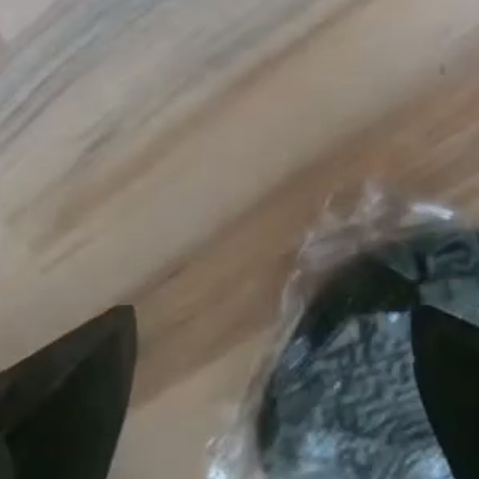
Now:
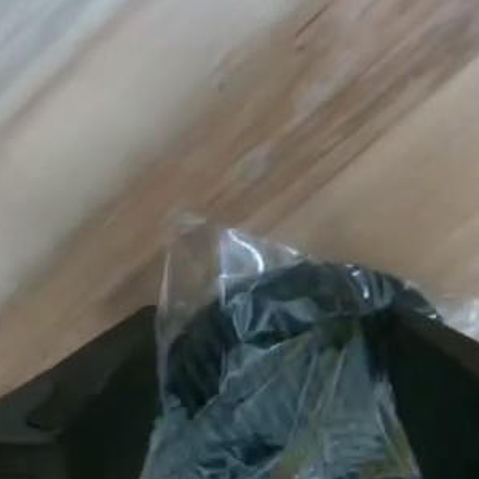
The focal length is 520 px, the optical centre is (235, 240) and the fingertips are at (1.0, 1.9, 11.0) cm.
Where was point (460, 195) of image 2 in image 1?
out of view
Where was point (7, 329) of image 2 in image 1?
[194, 270]
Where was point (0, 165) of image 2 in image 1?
[226, 119]
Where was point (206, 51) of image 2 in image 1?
[438, 36]
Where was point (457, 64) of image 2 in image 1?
out of view
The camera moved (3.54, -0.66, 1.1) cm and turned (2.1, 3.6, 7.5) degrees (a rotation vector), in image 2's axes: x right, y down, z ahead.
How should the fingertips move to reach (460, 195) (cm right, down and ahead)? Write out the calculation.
In image 1: out of view, so can't triangulate
Estimated depth ≈ 11.6 cm
Right of the camera = (x − centre x) × depth ÷ focal length = (460 − 235) × 11.6 ÷ 520 = 5.0 cm
Down from the camera = (y − centre y) × depth ÷ focal length = (195 − 240) × 11.6 ÷ 520 = -1.0 cm
From the fingertips = (right, down, depth) − fingertips = (5.0, -1.0, 11.6) − (1.0, 1.9, 11.0) = (4.0, -2.9, 0.6) cm
Between the fingers? no
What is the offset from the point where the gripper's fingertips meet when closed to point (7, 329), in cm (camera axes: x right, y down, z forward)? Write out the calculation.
In image 1: (194, 270)
Lens distortion: small
Without the rotation = (194, 270) rotated by (-2.1, -3.6, -7.5) degrees = (166, 297)
Disparity in x = 166 − 7 = 159 px
Pixels from centre = 166 − 235 = -69 px
Depth = (focal length × move right − pixels from centre × move ahead) ÷ disparity = (520 × 3.54 − (-69) × 1.1) ÷ 159 = (1840.8 − (-75.9)) ÷ 159 = 1916.7 ÷ 159 = 12.1 cm
Right of the camera = (x − centre x) × depth ÷ focal length = (7 − 235) × 12.1 ÷ 520 = -5.3 cm
Down from the camera = (y − centre y) × depth ÷ focal length = (329 − 240) × 12.1 ÷ 520 = 2.1 cm
From the fingertips = (right, down, depth) − fingertips = (-5.3, 2.1, 12.1) − (1.0, 1.9, 11.0) = (-6.3, 0.2, 1.1) cm
Between the fingers? no
